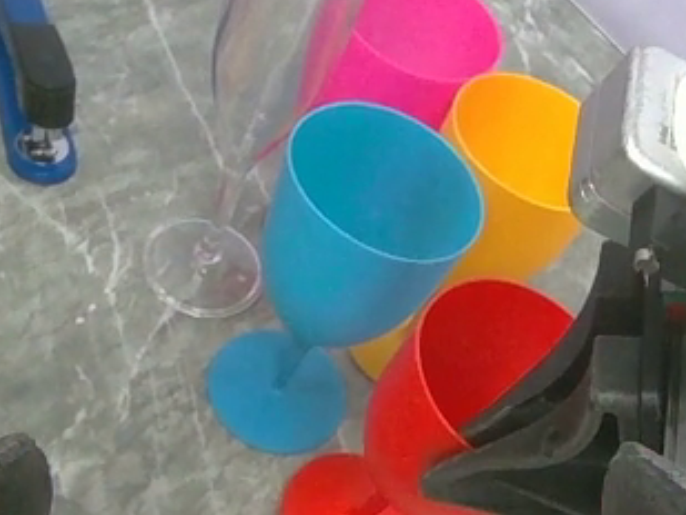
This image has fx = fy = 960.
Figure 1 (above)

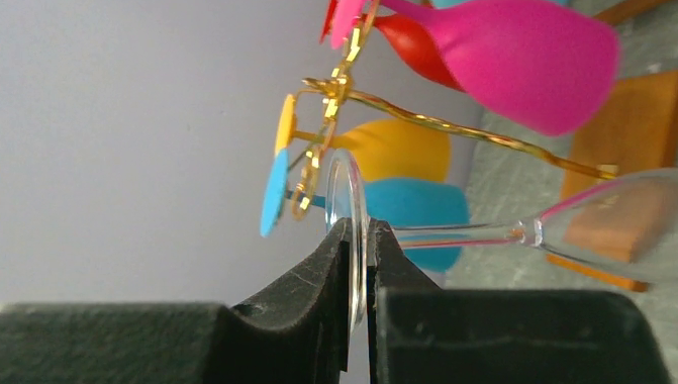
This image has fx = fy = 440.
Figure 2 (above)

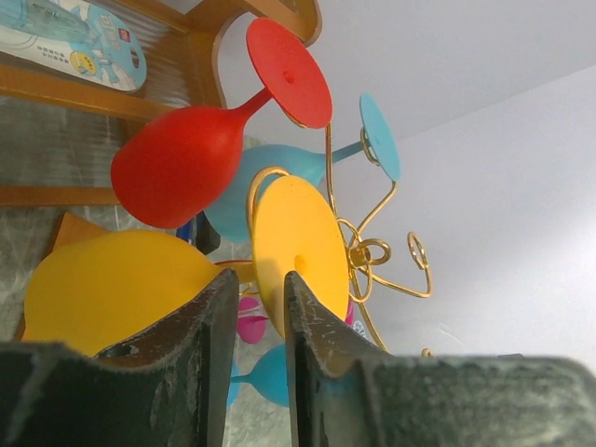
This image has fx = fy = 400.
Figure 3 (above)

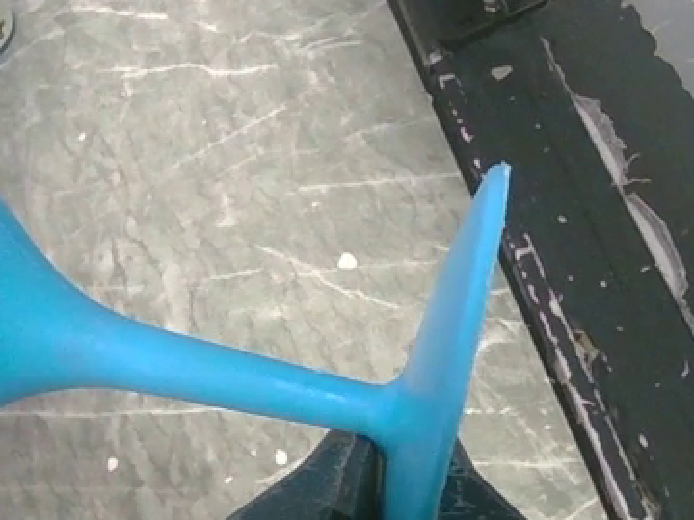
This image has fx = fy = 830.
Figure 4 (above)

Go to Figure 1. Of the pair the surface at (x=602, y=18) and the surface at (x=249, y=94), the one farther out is the surface at (x=602, y=18).
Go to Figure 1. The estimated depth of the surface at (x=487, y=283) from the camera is 36 centimetres.
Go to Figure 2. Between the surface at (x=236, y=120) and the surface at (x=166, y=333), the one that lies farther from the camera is the surface at (x=236, y=120).
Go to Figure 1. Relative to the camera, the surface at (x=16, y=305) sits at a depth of 48 centimetres.
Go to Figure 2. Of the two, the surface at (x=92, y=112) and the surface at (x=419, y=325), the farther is the surface at (x=92, y=112).
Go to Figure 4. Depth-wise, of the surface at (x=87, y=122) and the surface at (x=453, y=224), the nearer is the surface at (x=453, y=224).
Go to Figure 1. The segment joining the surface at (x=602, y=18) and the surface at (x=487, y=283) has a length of 59 centimetres.
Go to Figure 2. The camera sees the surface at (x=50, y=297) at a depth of 64 centimetres.
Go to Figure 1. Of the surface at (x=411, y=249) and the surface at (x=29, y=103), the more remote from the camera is the surface at (x=29, y=103).
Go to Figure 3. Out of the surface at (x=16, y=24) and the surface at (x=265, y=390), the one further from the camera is the surface at (x=265, y=390).
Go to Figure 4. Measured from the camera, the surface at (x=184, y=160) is 51 centimetres away.
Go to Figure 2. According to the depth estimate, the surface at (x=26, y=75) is 61 centimetres from the camera.
